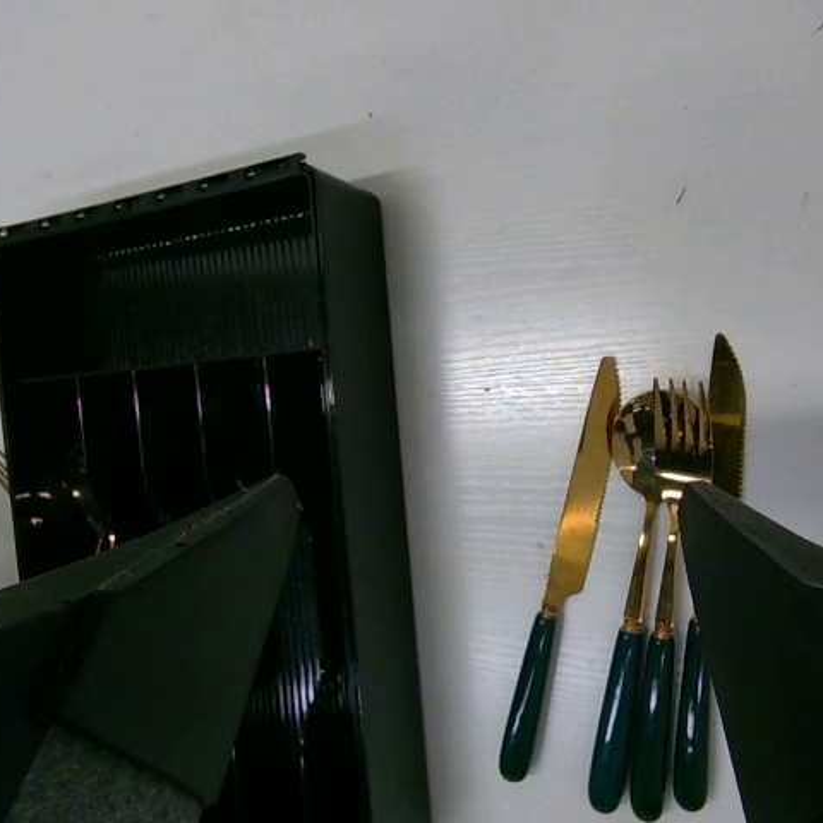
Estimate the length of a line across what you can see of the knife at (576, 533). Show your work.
Physical span ~ 18.9 cm
Opposite edges: (512, 781), (617, 376)
Span in pixels = sqrt((617 - 512)**2 + (781 - 376)**2) = 418 px
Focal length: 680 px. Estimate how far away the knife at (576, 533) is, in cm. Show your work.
Distance = focal length * physical span / span in pixels = 680 * 18.9 / 418 = 30.7 cm
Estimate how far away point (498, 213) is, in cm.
30.0
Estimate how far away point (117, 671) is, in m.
0.08
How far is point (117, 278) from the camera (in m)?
0.38
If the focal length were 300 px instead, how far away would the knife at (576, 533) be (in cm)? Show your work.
Distance = focal length * physical span / span in pixels = 300 * 18.9 / 418 = 13.6 cm
